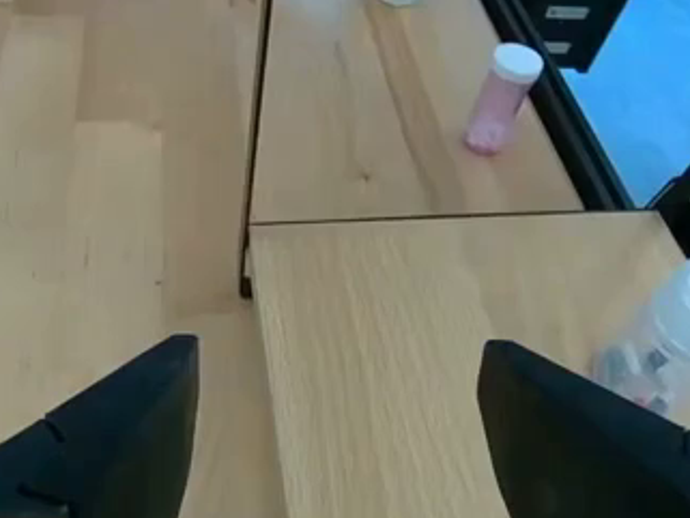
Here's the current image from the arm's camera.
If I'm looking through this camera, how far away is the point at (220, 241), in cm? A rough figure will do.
I'd say 35 cm.
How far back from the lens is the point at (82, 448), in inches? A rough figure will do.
It's roughly 3 in from the lens.
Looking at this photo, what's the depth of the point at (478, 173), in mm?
Maybe 410 mm.
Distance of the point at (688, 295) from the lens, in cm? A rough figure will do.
It's about 24 cm away.
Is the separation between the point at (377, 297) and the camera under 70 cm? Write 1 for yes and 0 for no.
1
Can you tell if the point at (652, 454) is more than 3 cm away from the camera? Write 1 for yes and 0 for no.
1
